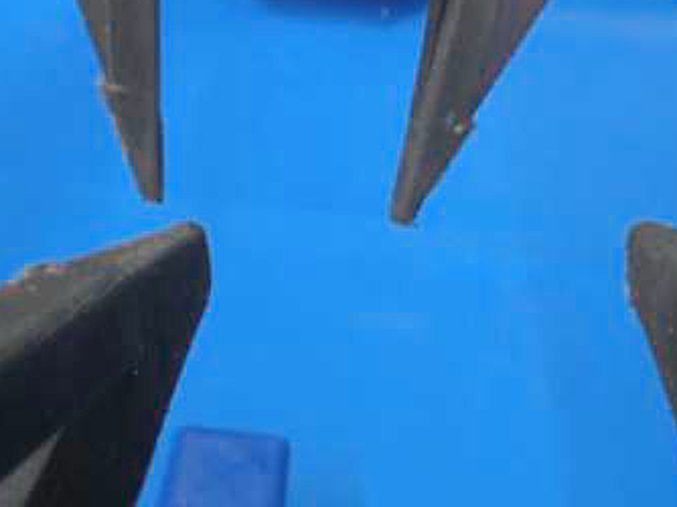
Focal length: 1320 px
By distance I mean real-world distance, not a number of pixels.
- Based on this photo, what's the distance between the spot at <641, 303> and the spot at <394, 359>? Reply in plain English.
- The distance from the spot at <641, 303> to the spot at <394, 359> is 15.1in.
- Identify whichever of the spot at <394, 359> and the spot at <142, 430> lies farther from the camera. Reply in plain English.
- Comparing how far the spot at <394, 359> and the spot at <142, 430> are from the camera, the farther is the spot at <394, 359>.
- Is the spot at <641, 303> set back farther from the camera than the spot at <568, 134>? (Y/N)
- N
